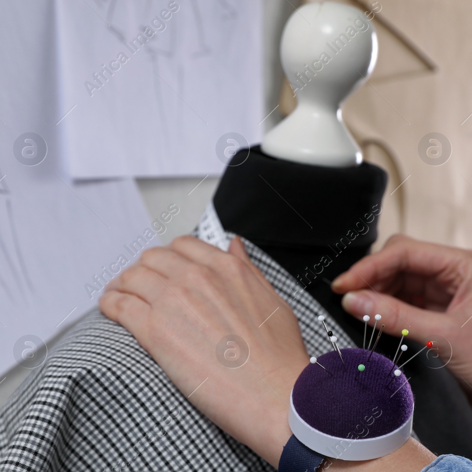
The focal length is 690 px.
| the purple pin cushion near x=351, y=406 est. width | 6.9 cm |
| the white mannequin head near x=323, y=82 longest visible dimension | 11.5 cm |
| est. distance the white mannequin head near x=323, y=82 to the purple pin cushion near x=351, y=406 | 22.8 cm |
